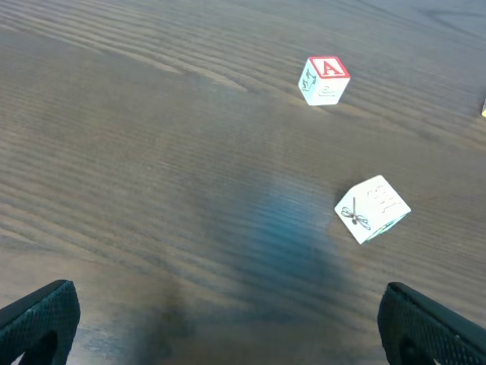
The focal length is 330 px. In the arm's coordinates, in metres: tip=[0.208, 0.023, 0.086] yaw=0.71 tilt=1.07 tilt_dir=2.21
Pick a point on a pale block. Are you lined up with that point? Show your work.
Pale block: at (323, 81)
Where the gripper would land, going straight down: (198, 350)
Gap right in the image ≈ 0.091 m
Gap up in the image ≈ 0.201 m
Image right, in the arm's axes = (cos(yaw), sin(yaw)) = (cos(0.71), sin(0.71)) = (0.758, 0.652)
Image up, in the arm's axes = (-sin(yaw), cos(yaw)) = (-0.652, 0.758)
Move = gap right × image right + gap up × image up = 0.091 × (0.758, 0.652) + 0.201 × (-0.652, 0.758) = (-0.062, 0.212) m
Target = tip + move = (0.208, 0.023) + (-0.062, 0.212) = (0.146, 0.235) m
Distance to move = √((-0.062)² + 0.212²) = 0.221 m
Lined up (within 0.02 m)? 0.221 ≥ 0.02, so no
